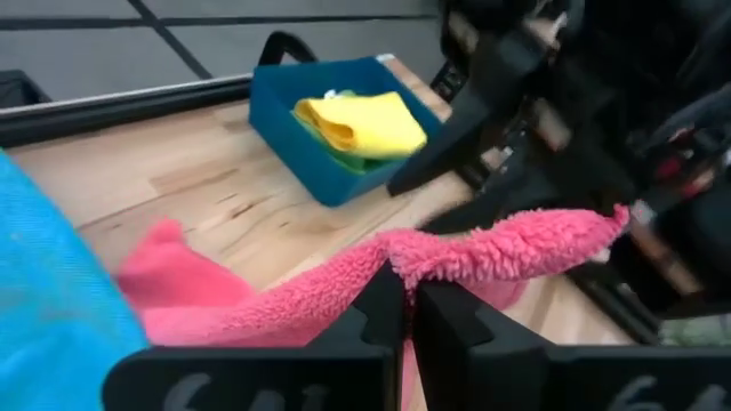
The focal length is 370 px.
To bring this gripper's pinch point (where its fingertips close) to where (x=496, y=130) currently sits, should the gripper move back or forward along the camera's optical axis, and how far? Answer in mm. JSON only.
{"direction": "forward", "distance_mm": 56}

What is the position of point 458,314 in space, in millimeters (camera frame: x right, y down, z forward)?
(17, 20, 69)

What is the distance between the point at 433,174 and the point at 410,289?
0.086 meters

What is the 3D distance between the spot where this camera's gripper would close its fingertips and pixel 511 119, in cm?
9.9

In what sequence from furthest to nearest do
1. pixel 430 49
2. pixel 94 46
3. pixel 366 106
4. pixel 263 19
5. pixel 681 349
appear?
1. pixel 430 49
2. pixel 263 19
3. pixel 94 46
4. pixel 366 106
5. pixel 681 349

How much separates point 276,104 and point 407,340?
14.99 inches

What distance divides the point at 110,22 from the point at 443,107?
1754 millimetres

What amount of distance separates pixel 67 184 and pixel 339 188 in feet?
0.813

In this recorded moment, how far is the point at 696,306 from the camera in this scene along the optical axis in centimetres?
15.2

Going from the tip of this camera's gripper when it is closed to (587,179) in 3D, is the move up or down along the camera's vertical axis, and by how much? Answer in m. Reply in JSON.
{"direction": "up", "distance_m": 0.031}

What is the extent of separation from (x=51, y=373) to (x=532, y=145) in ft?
1.017

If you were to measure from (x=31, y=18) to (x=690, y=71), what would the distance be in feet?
6.947

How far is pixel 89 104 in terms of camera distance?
1.157 ft

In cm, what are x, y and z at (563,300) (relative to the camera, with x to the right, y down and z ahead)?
(29.1, 13.6, 54.8)

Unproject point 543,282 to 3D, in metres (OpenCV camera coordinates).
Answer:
(0.261, 0.110, 0.552)

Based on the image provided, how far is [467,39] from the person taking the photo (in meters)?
0.194

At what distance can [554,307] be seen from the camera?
52.7cm

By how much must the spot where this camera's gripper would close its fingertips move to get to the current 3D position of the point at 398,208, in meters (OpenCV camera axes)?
(0.029, -0.021, 0.390)

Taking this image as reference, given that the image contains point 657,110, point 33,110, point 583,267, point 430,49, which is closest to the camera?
point 657,110

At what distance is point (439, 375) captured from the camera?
7.3cm

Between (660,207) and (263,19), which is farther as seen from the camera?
(263,19)

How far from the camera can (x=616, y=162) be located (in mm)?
141

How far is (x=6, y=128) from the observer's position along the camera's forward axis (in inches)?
11.90

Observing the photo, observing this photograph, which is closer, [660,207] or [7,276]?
[660,207]

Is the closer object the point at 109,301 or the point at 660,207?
the point at 660,207

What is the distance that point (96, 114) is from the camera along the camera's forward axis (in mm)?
350

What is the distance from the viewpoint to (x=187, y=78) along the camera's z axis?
1693mm
